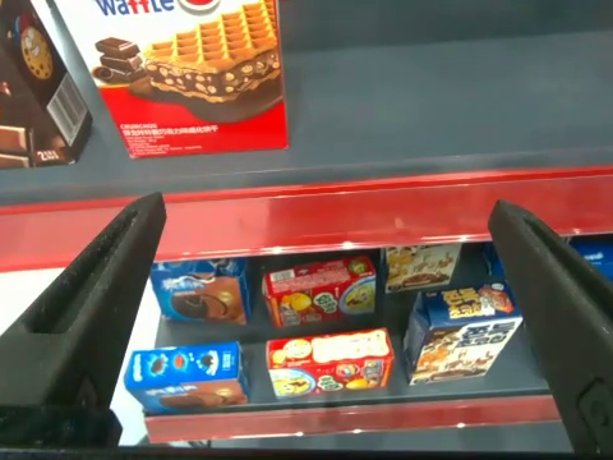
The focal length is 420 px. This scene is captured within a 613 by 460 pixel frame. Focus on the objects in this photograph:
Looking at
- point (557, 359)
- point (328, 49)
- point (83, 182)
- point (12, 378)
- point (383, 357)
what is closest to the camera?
point (12, 378)

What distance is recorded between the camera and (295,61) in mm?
297

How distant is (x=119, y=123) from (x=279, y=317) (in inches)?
15.87

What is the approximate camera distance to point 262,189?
8.86 inches

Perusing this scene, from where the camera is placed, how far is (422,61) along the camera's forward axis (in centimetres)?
30.0

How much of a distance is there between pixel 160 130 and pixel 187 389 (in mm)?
359

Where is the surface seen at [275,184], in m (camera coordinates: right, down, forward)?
(-0.017, -0.025, 0.228)

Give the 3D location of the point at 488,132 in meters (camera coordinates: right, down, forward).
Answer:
(0.108, -0.058, 0.251)

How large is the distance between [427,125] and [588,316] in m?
0.187

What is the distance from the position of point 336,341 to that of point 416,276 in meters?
0.162

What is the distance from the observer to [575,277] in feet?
0.316

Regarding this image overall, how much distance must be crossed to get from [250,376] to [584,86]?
18.50 inches

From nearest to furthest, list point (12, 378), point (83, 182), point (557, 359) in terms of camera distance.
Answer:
point (12, 378)
point (557, 359)
point (83, 182)

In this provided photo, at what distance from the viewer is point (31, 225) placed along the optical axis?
0.222 m

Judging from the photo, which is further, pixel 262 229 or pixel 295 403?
pixel 295 403

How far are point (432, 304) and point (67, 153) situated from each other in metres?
0.383

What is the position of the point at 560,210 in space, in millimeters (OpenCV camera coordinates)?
(143, -11, 238)

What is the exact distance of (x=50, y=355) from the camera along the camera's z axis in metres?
0.071

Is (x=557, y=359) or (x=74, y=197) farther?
(x=74, y=197)

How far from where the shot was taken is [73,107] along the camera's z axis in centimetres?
23.4

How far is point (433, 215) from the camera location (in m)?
0.236

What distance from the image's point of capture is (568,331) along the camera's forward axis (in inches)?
3.59

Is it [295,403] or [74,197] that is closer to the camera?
[74,197]
